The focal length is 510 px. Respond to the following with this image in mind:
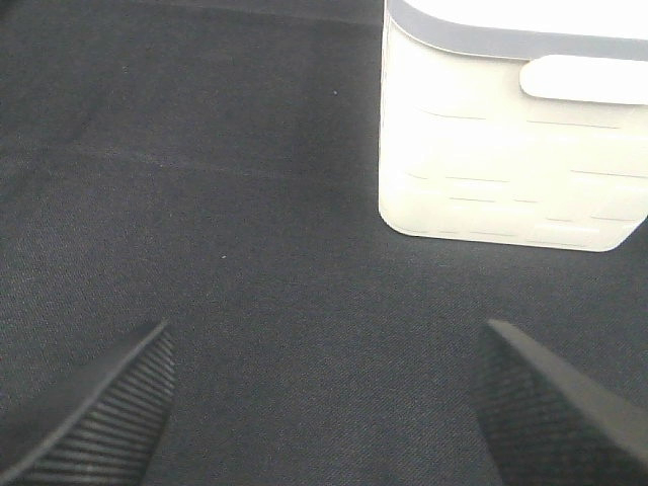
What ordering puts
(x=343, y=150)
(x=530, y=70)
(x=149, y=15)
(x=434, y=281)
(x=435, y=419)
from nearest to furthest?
(x=530, y=70), (x=435, y=419), (x=434, y=281), (x=343, y=150), (x=149, y=15)

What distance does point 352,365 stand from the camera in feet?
1.198

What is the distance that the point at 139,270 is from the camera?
0.405 m

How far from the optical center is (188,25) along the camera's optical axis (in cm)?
60.7

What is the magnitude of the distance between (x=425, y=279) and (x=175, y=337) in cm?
19.9

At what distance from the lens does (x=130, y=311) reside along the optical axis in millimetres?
384

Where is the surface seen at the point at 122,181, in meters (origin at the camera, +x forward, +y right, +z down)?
(0.461, -0.183, -0.040)

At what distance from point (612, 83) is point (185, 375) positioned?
0.319 m

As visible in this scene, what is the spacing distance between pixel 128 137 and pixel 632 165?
0.425 meters

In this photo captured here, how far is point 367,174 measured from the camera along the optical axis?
1.565ft

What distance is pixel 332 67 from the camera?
22.40 inches

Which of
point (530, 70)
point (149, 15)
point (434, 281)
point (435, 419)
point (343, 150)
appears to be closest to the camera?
point (530, 70)

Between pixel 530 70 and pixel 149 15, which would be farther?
pixel 149 15

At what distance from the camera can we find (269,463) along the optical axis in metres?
0.324

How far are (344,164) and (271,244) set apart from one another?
11.3 cm

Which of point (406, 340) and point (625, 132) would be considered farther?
point (406, 340)

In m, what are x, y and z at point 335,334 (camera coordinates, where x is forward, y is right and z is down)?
(0.379, 0.009, 0.082)

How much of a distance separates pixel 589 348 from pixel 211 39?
0.497 m

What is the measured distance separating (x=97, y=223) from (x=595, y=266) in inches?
16.47

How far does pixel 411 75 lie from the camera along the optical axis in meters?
0.286

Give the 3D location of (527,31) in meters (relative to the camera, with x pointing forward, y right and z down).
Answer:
(0.252, 0.100, -0.095)

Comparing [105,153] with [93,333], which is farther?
[105,153]

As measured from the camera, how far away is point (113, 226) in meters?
0.431
